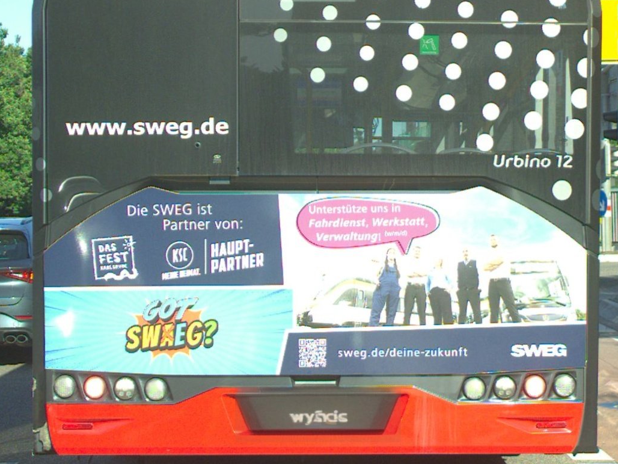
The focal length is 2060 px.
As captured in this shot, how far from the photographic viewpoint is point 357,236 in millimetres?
9373

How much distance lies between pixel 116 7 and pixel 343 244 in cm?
148

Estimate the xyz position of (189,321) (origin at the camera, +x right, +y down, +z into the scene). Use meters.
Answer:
(-0.52, 0.39, 9.05)

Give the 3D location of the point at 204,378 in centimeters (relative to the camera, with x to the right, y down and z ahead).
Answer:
(-46, 64, 909)

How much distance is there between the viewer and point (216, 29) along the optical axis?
29.8ft

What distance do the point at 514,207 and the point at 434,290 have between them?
0.51 metres

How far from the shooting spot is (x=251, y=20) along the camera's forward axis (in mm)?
9068

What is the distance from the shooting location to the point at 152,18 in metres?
9.08

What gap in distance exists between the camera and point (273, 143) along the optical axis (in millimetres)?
9053

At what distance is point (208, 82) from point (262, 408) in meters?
1.44

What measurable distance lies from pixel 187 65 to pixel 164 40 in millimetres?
148

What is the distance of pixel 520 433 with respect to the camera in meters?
9.09

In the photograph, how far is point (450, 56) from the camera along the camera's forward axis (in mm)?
9060

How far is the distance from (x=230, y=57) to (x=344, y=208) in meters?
0.87

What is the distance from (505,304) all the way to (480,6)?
131 cm

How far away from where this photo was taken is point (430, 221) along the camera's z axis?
907cm

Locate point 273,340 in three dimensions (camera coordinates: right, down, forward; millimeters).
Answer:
(-154, 474, 9092)

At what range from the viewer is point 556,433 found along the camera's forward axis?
9122mm
